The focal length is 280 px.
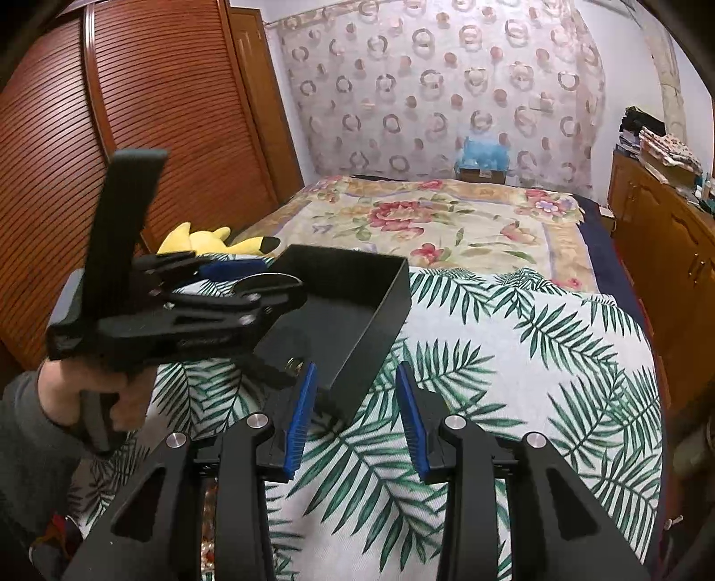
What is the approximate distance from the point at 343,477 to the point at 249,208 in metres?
1.293

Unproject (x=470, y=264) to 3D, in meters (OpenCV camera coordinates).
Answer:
(0.327, -0.106, 0.735)

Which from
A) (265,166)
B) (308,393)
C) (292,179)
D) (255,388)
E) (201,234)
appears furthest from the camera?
(292,179)

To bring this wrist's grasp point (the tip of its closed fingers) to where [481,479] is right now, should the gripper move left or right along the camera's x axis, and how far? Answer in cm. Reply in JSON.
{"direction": "right", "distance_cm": 3.1}

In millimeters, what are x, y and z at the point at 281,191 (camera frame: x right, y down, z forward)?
(-407, -598, 1382)

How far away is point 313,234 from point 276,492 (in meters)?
0.966

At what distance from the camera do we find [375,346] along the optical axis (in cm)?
19.3

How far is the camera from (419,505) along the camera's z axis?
0.438 ft

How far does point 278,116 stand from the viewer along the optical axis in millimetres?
1780

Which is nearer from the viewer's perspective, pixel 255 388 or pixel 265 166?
pixel 255 388

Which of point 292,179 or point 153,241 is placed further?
point 292,179

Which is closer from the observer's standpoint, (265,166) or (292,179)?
(265,166)

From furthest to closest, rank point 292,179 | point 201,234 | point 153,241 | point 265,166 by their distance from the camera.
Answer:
point 292,179 → point 265,166 → point 153,241 → point 201,234

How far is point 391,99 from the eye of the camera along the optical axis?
5.047 ft

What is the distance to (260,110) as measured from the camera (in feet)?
3.559

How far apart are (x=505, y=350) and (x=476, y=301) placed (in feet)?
0.205

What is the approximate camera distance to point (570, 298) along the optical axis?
0.720 ft

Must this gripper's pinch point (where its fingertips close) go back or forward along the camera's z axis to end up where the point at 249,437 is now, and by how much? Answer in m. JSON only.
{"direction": "back", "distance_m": 0.062}

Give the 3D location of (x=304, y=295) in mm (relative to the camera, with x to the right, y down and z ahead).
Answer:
(-37, -5, 196)

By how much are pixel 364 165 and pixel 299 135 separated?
2.116ft

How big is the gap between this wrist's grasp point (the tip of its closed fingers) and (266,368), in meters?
0.077

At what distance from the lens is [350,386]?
0.172 metres

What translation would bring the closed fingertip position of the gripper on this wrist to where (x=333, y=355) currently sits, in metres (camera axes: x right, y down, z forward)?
(-0.021, 0.010, 0.107)

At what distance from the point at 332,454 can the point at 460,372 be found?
0.114m

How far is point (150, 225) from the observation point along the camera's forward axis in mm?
769

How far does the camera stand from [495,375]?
18.8cm

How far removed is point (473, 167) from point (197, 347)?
1888 mm
